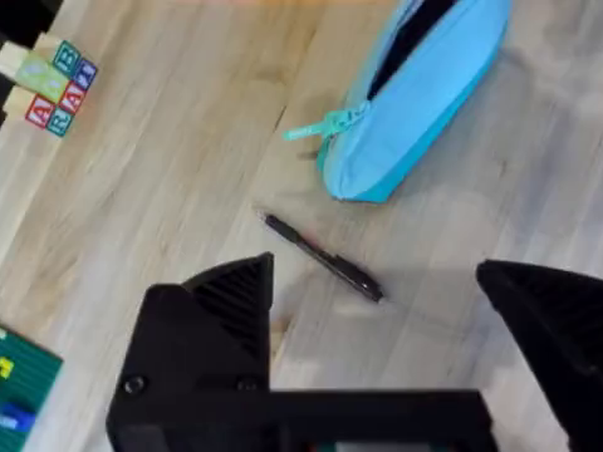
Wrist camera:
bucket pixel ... No bucket in view
black pen position in the image ... x=323, y=256
pixel x=30, y=103 depth value ... 444mm
